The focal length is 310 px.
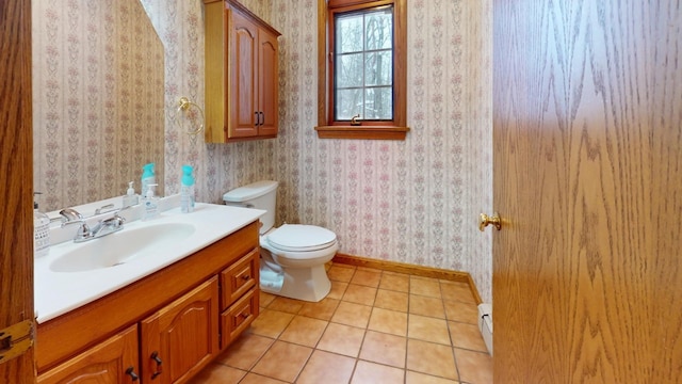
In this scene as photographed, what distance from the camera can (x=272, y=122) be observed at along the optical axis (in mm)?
2414

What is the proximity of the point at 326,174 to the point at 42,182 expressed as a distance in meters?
1.83

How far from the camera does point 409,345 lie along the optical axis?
1.68 meters

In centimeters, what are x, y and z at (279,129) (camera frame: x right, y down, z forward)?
(-55, -55, 278)

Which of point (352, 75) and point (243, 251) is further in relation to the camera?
point (352, 75)

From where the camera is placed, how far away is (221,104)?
1.91 m

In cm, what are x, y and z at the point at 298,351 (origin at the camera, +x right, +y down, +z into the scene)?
(-22, 83, 162)

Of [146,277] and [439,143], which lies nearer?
[146,277]

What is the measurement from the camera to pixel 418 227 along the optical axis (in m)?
2.50

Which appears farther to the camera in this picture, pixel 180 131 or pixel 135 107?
pixel 180 131

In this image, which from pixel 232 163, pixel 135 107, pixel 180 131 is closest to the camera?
pixel 135 107

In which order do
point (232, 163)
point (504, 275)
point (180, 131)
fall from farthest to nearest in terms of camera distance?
1. point (232, 163)
2. point (180, 131)
3. point (504, 275)

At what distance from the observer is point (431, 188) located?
2.43 metres

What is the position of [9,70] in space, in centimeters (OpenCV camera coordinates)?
(-35, -13, 33)

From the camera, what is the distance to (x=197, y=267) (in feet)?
4.06

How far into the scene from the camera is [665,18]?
309 millimetres

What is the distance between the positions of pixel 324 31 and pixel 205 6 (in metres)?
0.97

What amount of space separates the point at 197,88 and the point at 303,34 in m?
1.15

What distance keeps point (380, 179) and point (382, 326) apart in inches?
44.9

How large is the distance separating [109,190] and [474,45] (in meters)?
2.33

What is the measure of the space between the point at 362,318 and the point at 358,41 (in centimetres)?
213

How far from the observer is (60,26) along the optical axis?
117 centimetres

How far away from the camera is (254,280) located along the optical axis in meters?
1.68
